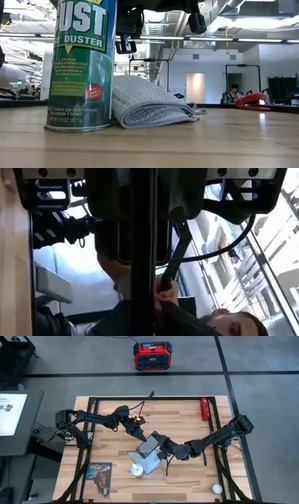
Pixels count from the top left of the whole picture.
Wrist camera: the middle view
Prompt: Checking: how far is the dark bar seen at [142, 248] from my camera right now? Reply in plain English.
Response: Somewhere near 8.4 cm.

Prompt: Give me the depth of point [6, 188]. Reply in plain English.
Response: 49.4 cm.

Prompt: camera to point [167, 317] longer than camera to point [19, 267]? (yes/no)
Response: No

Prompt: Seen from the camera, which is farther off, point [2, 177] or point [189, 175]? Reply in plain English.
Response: Point [2, 177], by depth.

